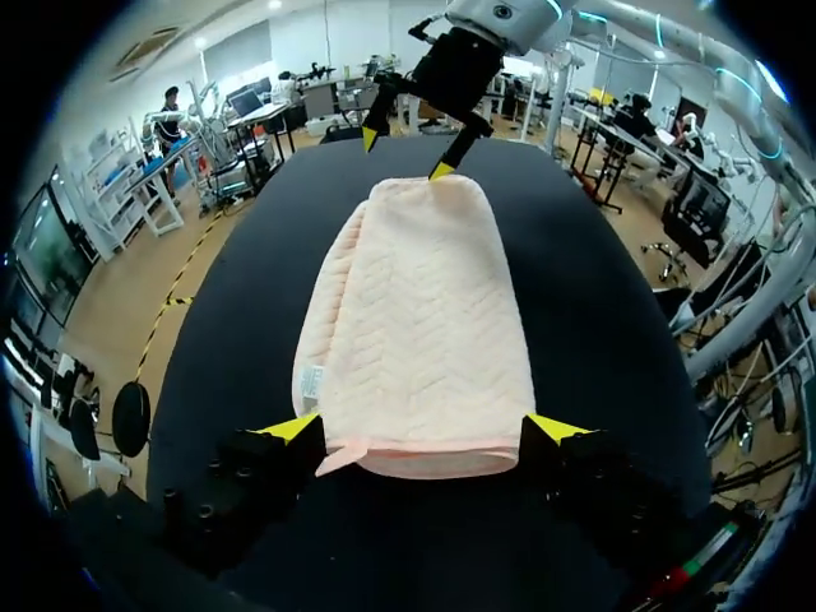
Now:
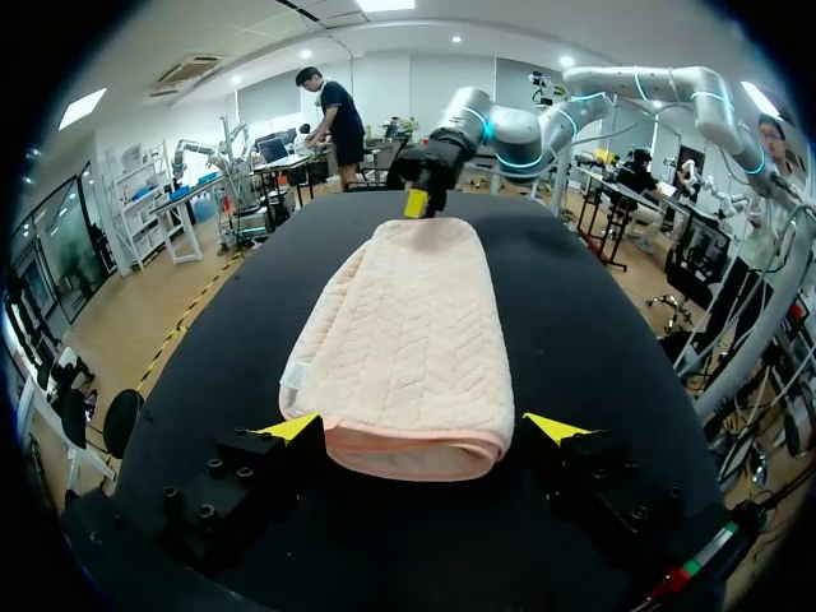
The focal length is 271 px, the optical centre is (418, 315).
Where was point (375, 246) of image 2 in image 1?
[373, 212]
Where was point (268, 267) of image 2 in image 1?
[255, 241]
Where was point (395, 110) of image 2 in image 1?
[375, 47]
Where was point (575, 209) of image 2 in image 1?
[569, 147]
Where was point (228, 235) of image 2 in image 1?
[208, 195]
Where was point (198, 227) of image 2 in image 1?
[176, 193]
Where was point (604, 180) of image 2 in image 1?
[601, 122]
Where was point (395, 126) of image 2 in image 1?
[376, 64]
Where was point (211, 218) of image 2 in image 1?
[188, 182]
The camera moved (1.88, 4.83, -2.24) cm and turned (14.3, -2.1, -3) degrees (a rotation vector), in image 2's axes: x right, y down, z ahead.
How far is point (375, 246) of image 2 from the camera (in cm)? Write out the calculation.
Match in image 1: (373, 212)
Lens distortion: small
Corrected for the turn = (373, 212) rotated by (-14.3, 2.1, 3) degrees = (389, 283)
Disparity in y = 283 − 246 = 37 px
Pixels from centre = 283 − 315 = -32 px
Depth = (focal length × move down − pixels from centre × move ahead) ÷ disparity = (271 × 4.83 − (-32) × (-2.24)) ÷ 37 = (1308.93 − 71.68) ÷ 37 = 1237.25 ÷ 37 = 33.4 cm
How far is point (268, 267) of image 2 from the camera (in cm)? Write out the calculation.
Match in image 1: (255, 241)
Lens distortion: too large to triangulate
Depth ≈ 39.8 cm
